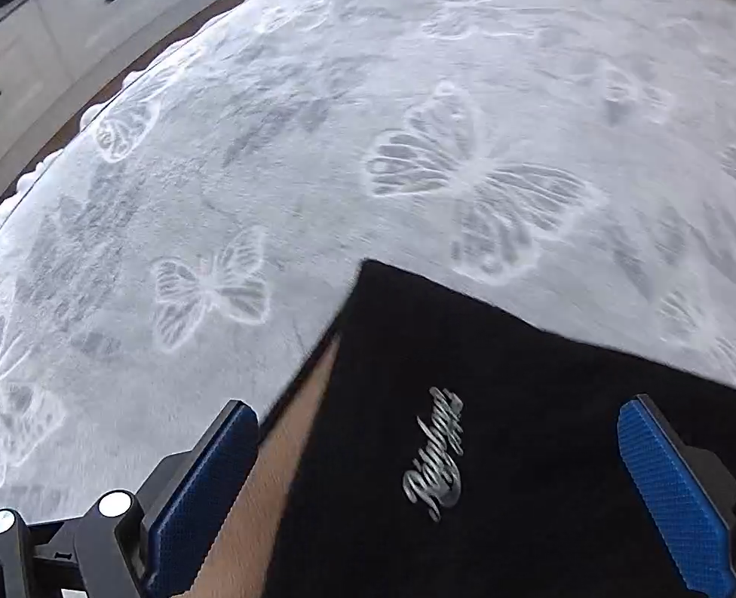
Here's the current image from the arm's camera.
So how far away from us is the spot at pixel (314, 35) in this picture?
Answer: 32.3 centimetres
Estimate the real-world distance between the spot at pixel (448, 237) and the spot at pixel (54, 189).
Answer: 26.7 centimetres
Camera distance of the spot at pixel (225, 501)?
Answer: 10.1 centimetres
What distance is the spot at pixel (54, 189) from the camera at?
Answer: 26.5 centimetres
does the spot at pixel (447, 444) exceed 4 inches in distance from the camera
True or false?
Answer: True
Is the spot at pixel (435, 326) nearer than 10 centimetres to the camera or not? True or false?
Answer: False
